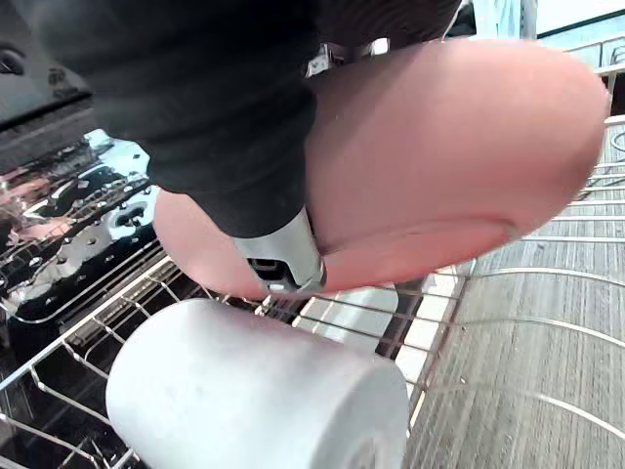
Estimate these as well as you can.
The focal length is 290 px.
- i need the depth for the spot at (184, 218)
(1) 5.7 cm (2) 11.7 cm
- (2) 11.7 cm
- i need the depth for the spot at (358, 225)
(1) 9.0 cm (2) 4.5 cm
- (1) 9.0 cm
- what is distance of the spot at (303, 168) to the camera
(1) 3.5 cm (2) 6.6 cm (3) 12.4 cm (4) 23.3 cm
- (2) 6.6 cm
